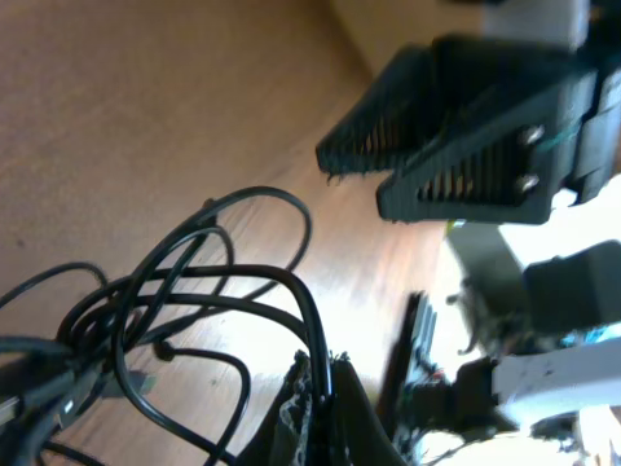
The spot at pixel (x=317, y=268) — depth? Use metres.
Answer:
0.552 metres.
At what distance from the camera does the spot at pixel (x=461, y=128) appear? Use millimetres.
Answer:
154 millimetres.
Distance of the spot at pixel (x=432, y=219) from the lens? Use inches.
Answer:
6.6 inches.
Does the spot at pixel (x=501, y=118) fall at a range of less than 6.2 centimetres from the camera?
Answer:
No.
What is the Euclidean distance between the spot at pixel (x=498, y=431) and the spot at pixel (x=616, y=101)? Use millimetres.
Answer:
451 millimetres.
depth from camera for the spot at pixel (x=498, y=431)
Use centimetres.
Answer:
48.7 centimetres.
